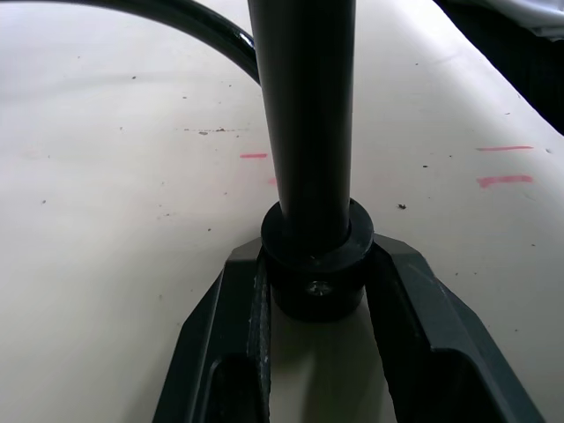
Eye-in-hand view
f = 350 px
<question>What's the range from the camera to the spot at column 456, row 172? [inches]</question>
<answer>6</answer>
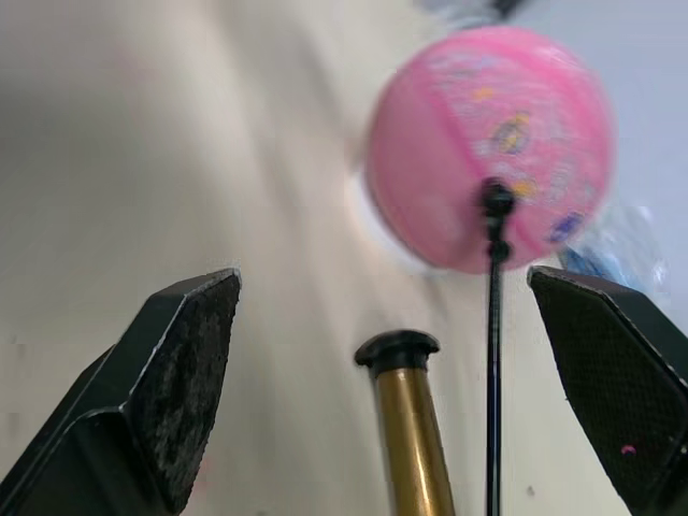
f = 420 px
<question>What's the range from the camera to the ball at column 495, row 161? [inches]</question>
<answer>9</answer>
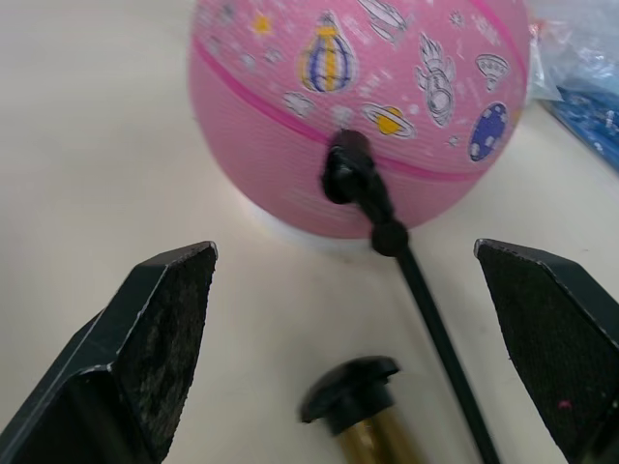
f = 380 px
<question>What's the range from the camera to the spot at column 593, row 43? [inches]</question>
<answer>16</answer>
